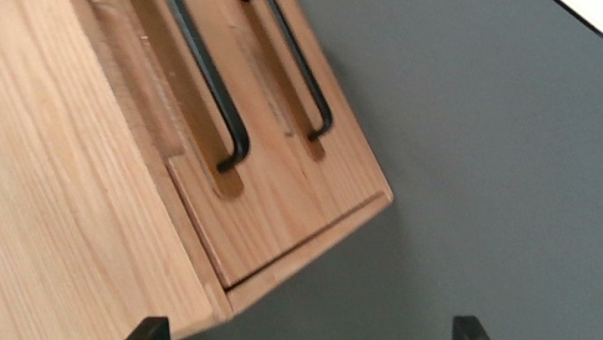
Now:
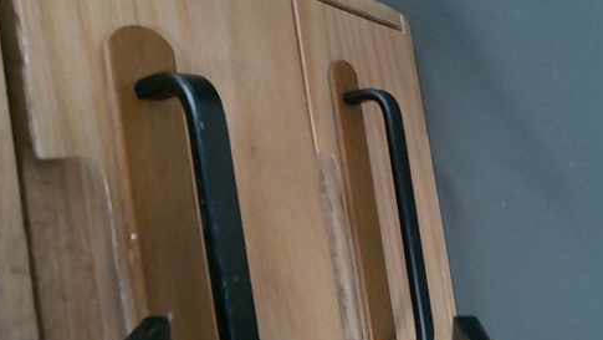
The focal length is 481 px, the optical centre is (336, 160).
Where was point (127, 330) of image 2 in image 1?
[153, 78]
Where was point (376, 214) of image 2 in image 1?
[281, 64]
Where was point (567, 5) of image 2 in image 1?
out of view
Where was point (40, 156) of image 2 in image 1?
[95, 1]
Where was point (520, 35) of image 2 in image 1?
out of view
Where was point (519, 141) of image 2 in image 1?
[366, 12]
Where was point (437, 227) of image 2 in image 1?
[334, 84]
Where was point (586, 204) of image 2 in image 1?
[415, 34]
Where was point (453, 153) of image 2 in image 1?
[331, 37]
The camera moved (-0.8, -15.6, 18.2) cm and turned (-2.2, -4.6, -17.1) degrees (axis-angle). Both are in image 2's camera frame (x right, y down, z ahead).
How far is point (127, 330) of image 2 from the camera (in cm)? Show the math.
In image 1: (153, 78)
Lens distortion: small
Corrected for the turn = (153, 78) rotated by (2.2, 4.6, 17.1) degrees = (228, 17)
Parallax in y = 17 - 330 = -313 px
Pixels from centre = 17 - 160 = -143 px
Depth = (focal length × move down - pixels from centre × move ahead) / parallax = (481 × (-15.6) - (-143) × 18.2) / (-313) = (-7503.6 - (-2602.6)) / (-313) = -4901 / (-313) = 15.7 cm
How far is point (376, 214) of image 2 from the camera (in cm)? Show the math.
In image 1: (281, 64)
Lens distortion: small
Corrected for the turn = (281, 64) rotated by (2.2, 4.6, 17.1) degrees = (352, 39)
Parallax in y = 39 - 214 = -175 px
Pixels from centre = 39 - 160 = -121 px
Depth = (focal length × move down - pixels from centre × move ahead) / parallax = (481 × (-15.6) - (-121) × 18.2) / (-175) = (-7503.6 - (-2202.2)) / (-175) = -5301.4 / (-175) = 30.3 cm
